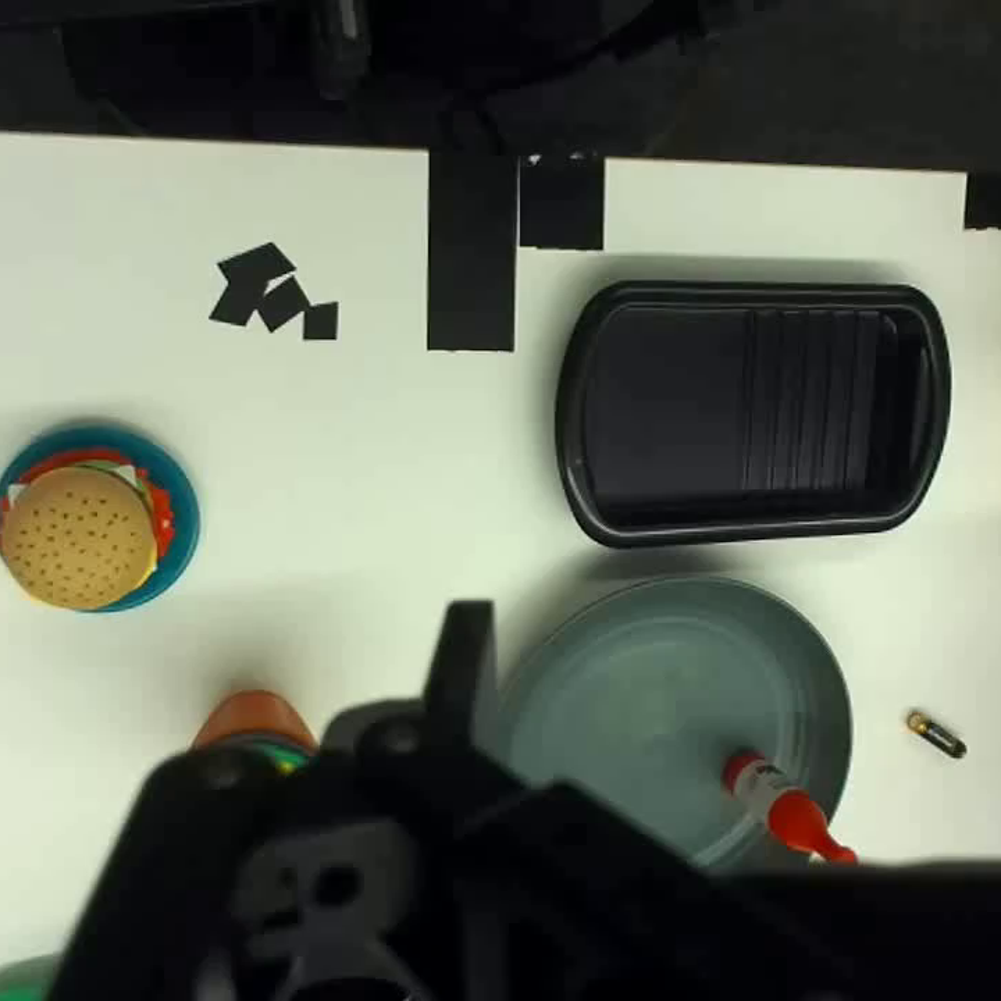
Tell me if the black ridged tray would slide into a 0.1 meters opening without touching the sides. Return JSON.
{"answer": false}
